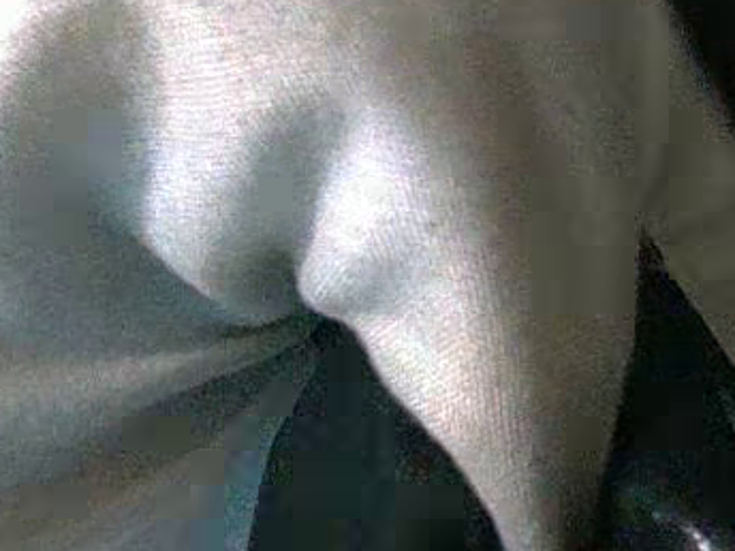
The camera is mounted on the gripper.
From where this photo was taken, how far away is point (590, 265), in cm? Depth: 6.0cm.
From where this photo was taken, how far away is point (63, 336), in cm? Depth: 6.8cm.
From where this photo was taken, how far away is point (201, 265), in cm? Depth: 6.3cm.
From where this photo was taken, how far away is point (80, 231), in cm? Depth: 6.4cm.
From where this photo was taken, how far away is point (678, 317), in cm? Depth: 6.3cm.
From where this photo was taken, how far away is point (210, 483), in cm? Depth: 8.8cm.
